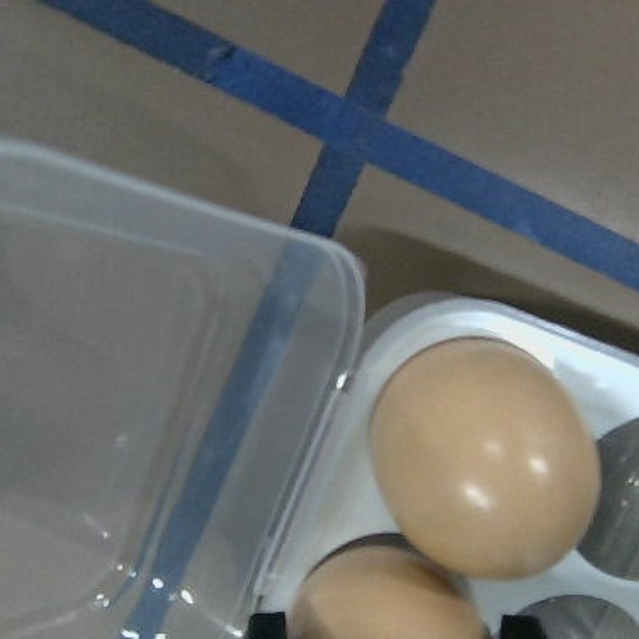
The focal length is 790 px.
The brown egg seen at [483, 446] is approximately 3.8 cm in width.
